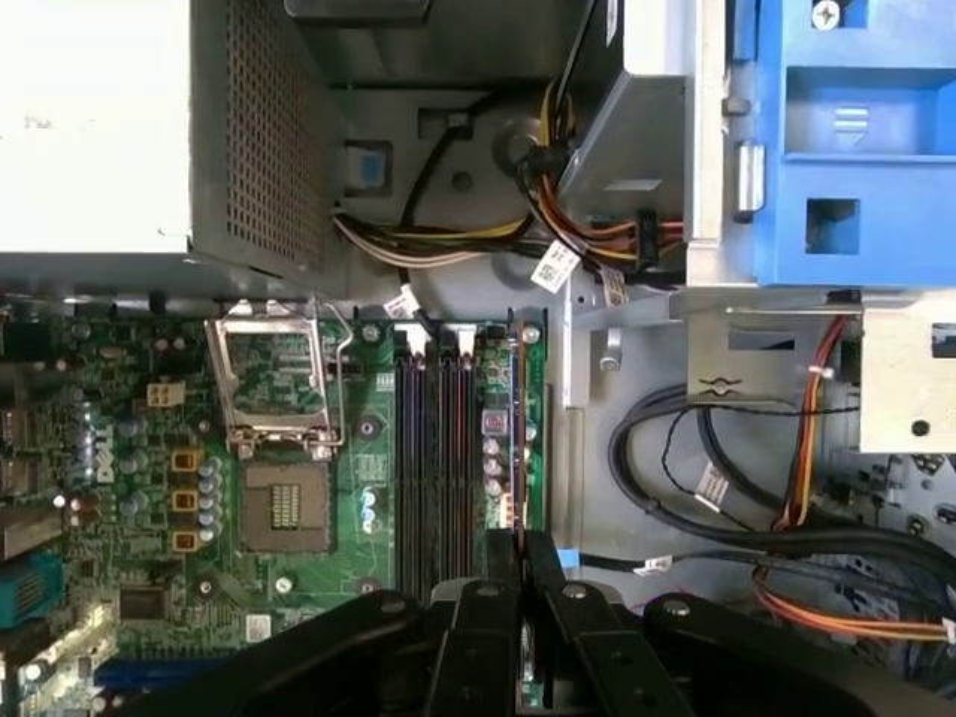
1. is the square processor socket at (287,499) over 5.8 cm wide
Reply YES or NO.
NO.
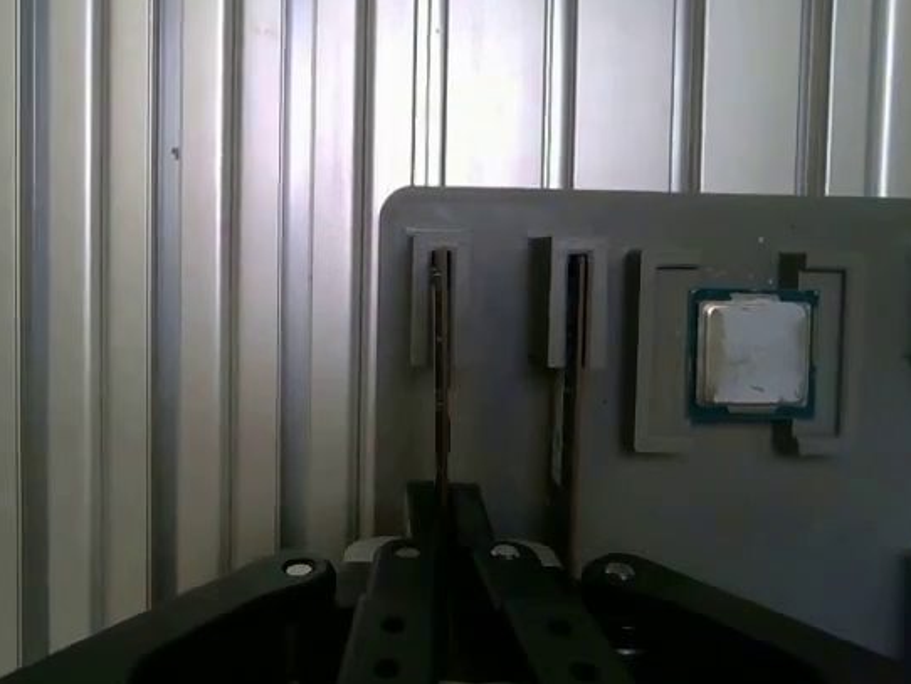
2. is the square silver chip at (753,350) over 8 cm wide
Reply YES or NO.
NO.
